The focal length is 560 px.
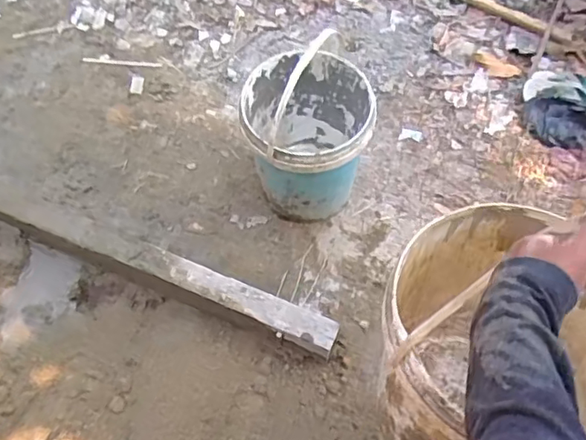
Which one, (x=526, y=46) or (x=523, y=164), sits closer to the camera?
(x=523, y=164)

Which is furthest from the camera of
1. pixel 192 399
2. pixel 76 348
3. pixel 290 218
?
pixel 290 218

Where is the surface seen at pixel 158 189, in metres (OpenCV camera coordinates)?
(-0.378, -0.084, 1.553)

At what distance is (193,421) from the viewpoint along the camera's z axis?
3.899 ft

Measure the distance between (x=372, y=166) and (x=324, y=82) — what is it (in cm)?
32.1

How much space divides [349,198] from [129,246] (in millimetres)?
601

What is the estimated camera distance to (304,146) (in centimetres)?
161.4

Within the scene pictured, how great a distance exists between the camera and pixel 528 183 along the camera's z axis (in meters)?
1.575

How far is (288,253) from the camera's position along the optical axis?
1466 millimetres

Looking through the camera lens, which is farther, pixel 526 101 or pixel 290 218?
pixel 526 101

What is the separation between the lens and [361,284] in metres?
1.429

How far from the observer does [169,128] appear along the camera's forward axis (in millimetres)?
1667

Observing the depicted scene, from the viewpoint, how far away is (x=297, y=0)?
1889 mm

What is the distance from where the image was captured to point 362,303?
1.408 metres

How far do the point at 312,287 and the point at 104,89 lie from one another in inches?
36.43

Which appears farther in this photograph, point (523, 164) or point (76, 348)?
point (523, 164)

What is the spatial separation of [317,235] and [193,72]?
27.36 inches

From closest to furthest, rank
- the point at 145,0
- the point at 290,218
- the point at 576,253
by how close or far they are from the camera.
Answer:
the point at 576,253 → the point at 290,218 → the point at 145,0

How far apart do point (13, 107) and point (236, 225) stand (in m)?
0.826

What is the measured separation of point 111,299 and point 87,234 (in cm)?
17.8

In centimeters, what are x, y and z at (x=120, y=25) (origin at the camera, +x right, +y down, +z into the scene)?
(-57.7, -65.2, 186.2)

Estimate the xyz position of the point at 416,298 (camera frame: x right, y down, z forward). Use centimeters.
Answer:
(19.8, 12.6, 89.2)

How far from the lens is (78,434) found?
1.200 m
